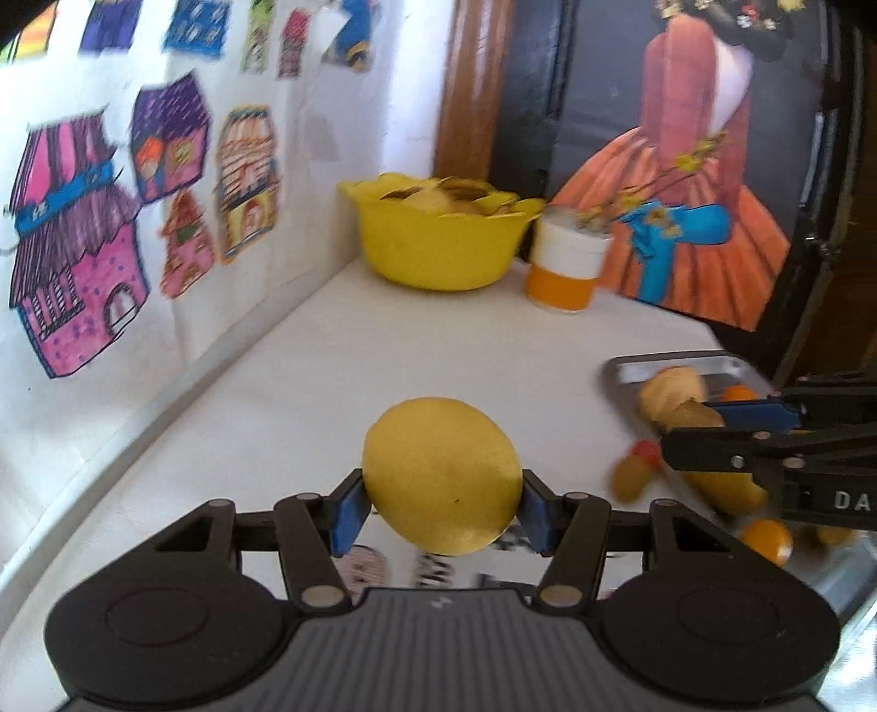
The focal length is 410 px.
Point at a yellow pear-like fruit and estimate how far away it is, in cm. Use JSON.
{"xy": [443, 475], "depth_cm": 11.8}
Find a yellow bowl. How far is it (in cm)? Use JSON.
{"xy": [443, 253], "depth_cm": 36.2}
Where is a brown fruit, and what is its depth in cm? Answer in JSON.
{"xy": [631, 473], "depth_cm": 21.1}
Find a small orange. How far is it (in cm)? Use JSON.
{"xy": [766, 537], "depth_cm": 16.2}
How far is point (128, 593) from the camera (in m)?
0.047
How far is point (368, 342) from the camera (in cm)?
31.9
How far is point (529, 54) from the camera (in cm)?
52.7
